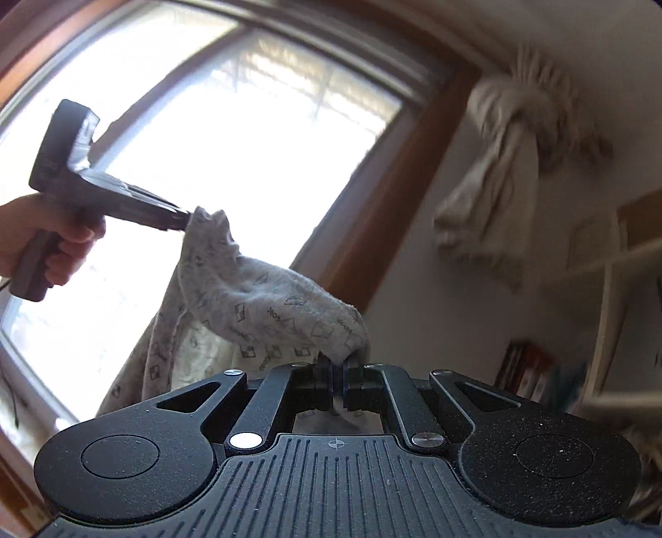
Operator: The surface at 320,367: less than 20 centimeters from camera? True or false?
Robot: True.
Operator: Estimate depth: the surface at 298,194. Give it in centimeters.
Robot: Approx. 72.7 centimeters.
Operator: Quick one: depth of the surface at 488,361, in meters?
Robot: Approx. 0.580 meters.
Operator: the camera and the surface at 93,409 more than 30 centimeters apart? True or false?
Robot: True.
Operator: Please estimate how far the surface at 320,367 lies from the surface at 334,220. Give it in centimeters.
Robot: Approx. 62.6 centimeters.
